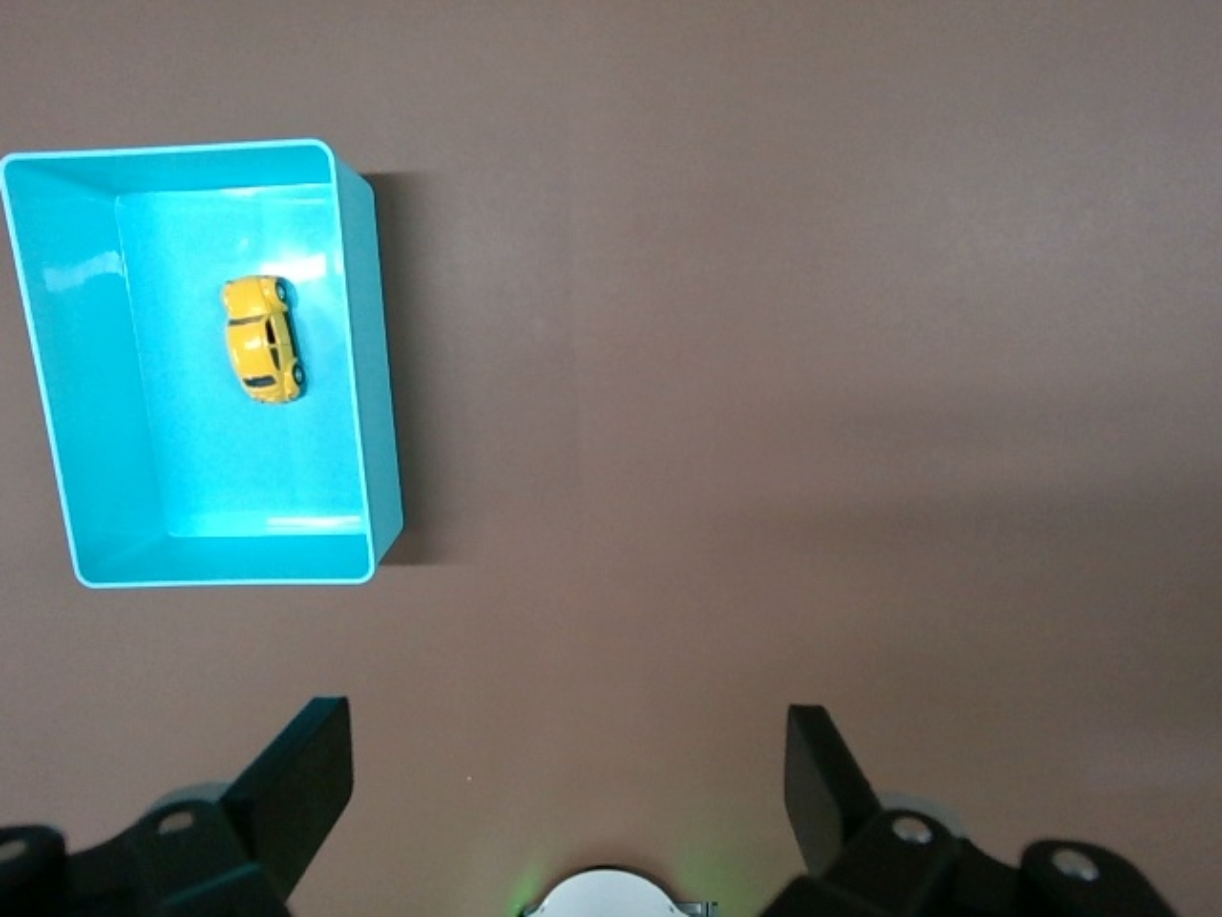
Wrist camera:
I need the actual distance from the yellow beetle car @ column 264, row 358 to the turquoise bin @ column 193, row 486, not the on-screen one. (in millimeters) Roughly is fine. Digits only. 156
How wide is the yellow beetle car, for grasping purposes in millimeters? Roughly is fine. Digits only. 51
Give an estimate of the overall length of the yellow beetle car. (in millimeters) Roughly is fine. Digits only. 101
